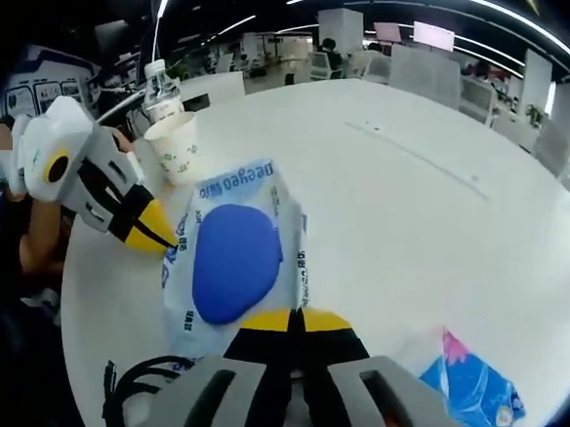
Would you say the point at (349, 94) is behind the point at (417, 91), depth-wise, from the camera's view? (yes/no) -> No
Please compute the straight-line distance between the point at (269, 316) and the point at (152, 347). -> 12.1 centimeters
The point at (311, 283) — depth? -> 15.4 centimeters
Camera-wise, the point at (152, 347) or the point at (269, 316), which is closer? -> The point at (269, 316)
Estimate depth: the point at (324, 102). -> 50.7 centimeters
